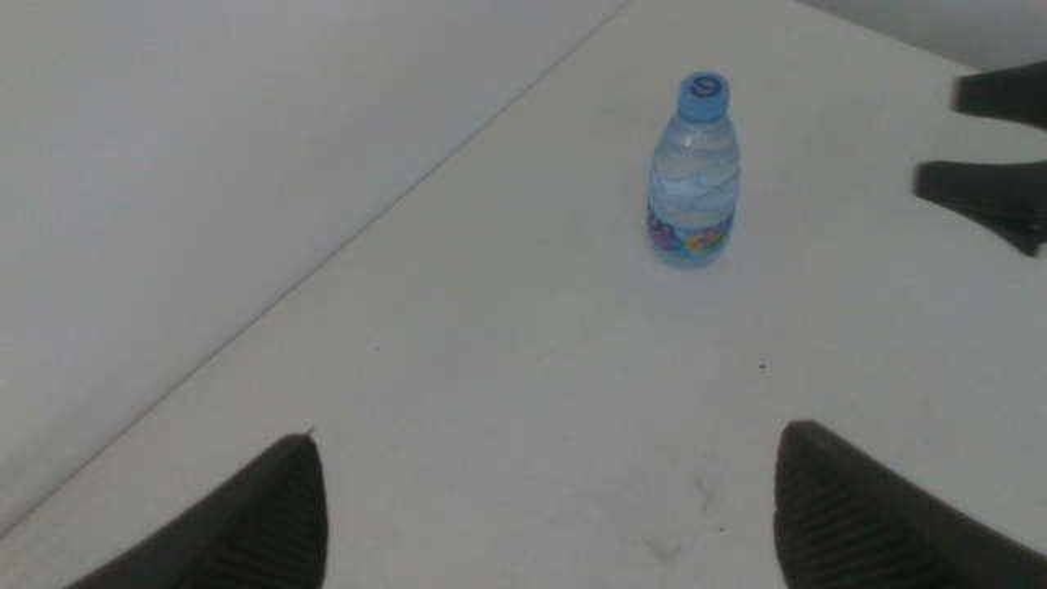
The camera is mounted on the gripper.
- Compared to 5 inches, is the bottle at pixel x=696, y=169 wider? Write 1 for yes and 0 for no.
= 0
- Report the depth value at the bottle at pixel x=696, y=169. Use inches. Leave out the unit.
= 19.1
